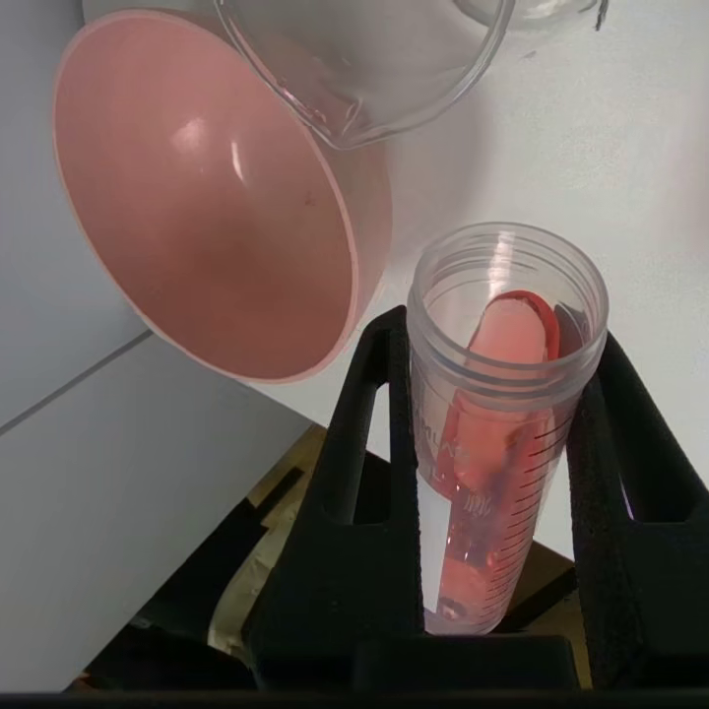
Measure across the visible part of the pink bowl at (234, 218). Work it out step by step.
Actual size ≈ 14.7 cm
Opposite edges: (55, 88), (365, 307)
Apparent size = √((365 - 55)² + (307 - 88)²) = 380 px
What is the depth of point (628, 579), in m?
0.071
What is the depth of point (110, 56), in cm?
23.3
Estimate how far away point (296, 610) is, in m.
0.068
